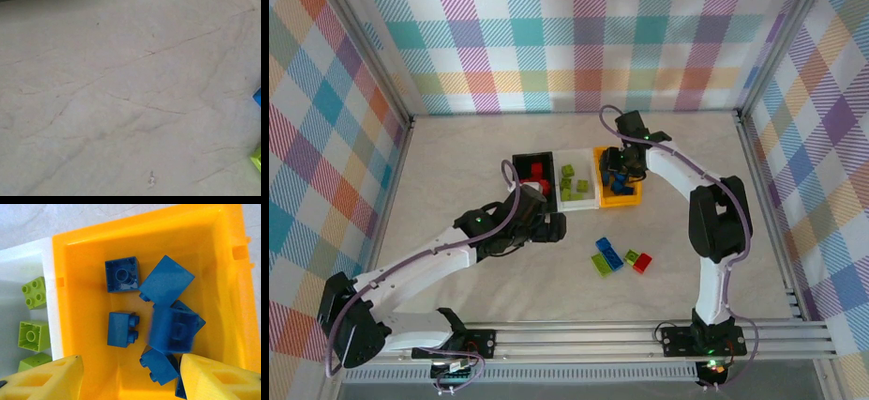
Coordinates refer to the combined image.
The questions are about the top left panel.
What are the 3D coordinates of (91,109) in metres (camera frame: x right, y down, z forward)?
(-0.027, 0.008, 0.247)

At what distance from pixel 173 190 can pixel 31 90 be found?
0.12 meters

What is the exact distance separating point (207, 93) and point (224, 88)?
0.048ft

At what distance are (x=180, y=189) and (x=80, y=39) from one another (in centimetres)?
12.9

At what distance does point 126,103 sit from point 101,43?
4.6 cm

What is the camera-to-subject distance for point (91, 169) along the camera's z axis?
0.803 feet

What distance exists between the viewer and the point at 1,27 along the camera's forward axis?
23.4 centimetres

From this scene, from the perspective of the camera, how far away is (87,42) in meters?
0.25

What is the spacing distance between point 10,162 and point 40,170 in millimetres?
21

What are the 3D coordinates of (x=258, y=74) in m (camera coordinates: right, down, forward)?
(0.103, -0.019, 0.278)

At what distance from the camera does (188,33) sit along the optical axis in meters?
0.27

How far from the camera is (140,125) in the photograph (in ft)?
0.83

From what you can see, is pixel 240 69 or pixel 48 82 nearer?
pixel 48 82

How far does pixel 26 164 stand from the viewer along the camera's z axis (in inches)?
9.25

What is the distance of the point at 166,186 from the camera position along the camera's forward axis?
25.6 centimetres

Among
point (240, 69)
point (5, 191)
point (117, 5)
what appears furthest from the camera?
point (240, 69)

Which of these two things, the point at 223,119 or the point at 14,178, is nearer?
the point at 14,178

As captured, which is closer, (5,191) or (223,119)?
(5,191)

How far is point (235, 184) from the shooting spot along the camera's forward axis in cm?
26.9

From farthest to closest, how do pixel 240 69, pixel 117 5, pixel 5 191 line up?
pixel 240 69 > pixel 117 5 > pixel 5 191

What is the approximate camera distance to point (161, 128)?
258mm

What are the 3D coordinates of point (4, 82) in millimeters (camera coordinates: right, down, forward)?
(-85, -10, 234)

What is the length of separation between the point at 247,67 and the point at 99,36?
0.12m
